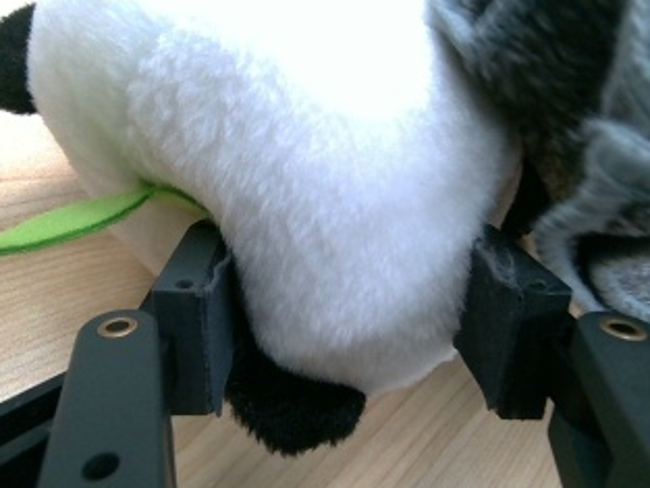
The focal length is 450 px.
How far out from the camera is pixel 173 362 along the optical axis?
2.90 inches

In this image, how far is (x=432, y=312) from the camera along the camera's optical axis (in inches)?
3.55

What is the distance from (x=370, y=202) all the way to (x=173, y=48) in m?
0.048

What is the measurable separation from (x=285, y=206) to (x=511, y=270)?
42 mm

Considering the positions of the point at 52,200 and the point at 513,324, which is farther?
the point at 52,200

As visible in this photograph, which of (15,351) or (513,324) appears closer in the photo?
(513,324)

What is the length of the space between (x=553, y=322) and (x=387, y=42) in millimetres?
64

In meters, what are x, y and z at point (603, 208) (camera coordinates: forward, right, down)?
(0.091, 0.054, -0.007)

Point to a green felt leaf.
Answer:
(48,229)

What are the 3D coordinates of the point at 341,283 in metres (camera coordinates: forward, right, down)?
(0.096, 0.003, 0.008)

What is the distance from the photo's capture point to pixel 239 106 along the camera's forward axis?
0.079m

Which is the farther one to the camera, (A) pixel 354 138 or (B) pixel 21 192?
(B) pixel 21 192

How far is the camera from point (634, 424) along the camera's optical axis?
5.3cm

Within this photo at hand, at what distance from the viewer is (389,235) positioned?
9.7 cm

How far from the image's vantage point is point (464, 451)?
16.0 centimetres

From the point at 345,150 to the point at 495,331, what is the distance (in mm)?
44

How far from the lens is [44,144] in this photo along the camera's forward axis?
164 mm

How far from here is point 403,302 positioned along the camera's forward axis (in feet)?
0.314
